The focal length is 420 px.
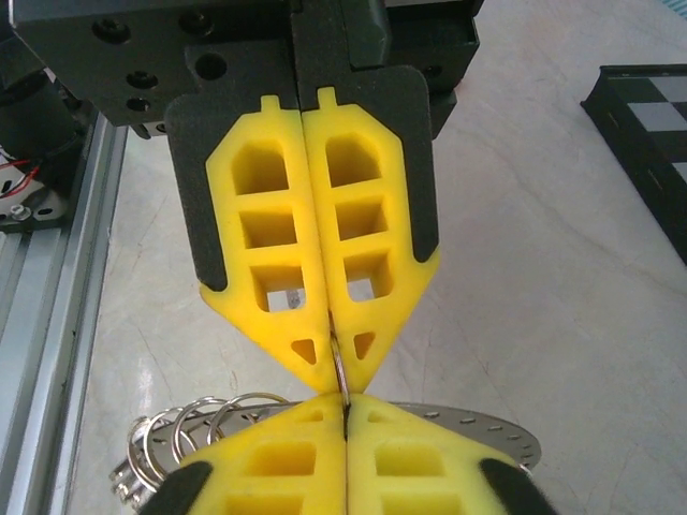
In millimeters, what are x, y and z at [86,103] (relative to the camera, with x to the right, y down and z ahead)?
(-258, -159, 427)

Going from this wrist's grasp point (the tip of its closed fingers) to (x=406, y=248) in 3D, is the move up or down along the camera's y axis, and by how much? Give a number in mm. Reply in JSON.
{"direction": "up", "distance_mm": 37}

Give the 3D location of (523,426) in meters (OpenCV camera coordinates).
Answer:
(0.112, 0.102, 0.254)

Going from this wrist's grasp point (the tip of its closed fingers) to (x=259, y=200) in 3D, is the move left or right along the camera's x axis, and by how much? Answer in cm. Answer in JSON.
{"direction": "left", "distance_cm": 1.7}

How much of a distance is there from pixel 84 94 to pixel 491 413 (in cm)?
26.0

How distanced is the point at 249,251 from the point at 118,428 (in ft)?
0.743

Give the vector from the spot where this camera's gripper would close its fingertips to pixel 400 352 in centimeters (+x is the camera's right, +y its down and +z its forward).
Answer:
(4.0, 2.7, 18.8)

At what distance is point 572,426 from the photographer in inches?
10.03

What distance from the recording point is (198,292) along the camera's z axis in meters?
0.306

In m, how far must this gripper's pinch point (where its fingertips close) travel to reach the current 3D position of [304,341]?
0.019

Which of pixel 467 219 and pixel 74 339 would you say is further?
pixel 467 219

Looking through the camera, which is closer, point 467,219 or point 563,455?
point 563,455

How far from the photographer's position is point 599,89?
16.25 inches

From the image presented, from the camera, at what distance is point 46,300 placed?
300 millimetres

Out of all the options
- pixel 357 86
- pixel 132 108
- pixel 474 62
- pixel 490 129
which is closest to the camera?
pixel 357 86

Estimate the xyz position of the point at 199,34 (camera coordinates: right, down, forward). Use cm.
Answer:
(-2.9, -4.6, 8.7)

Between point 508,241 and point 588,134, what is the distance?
0.176 metres

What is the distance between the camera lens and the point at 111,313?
295 mm

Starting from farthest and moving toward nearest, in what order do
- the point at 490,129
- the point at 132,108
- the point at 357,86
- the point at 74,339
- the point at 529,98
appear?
1. the point at 529,98
2. the point at 490,129
3. the point at 74,339
4. the point at 132,108
5. the point at 357,86

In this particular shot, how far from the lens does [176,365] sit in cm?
27.4

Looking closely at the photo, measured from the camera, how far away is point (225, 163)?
83mm

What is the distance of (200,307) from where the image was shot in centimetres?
29.9

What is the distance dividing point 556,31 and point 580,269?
0.382m

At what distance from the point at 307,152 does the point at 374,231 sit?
0.025m

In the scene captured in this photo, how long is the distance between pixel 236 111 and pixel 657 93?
45.6 cm

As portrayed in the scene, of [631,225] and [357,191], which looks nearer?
[357,191]

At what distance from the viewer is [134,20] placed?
81 mm
